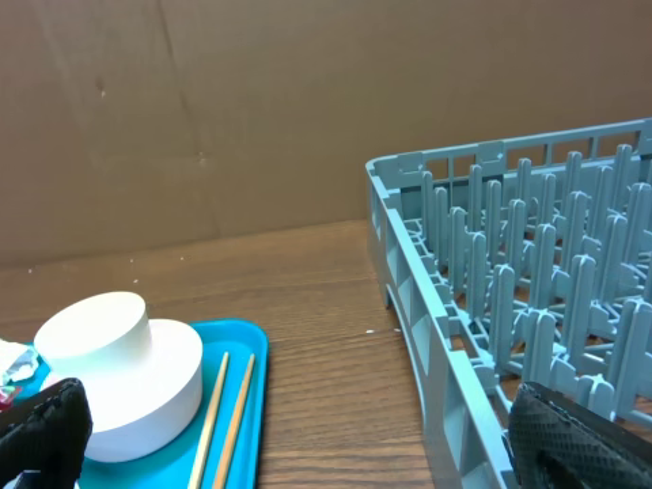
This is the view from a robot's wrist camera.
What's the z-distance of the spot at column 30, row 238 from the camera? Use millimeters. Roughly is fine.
624 millimeters.

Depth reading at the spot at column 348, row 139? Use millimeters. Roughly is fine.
583 millimeters.

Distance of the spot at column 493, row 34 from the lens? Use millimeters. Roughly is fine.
537 millimeters.

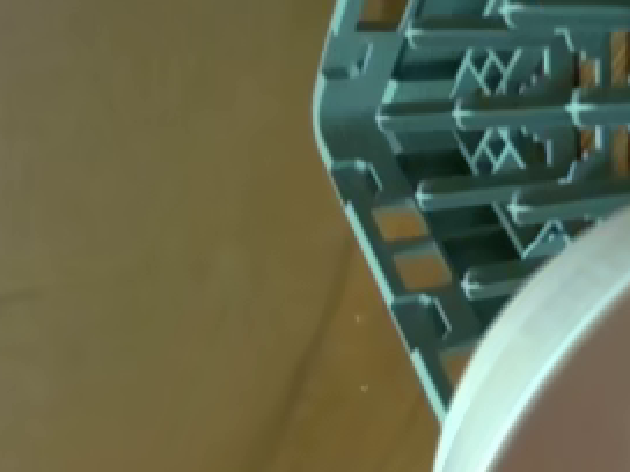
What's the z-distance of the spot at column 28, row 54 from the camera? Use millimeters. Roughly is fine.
437 millimeters.

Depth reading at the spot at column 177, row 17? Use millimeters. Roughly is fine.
447 millimeters.

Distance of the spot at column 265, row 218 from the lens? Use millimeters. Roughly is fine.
619 millimeters.

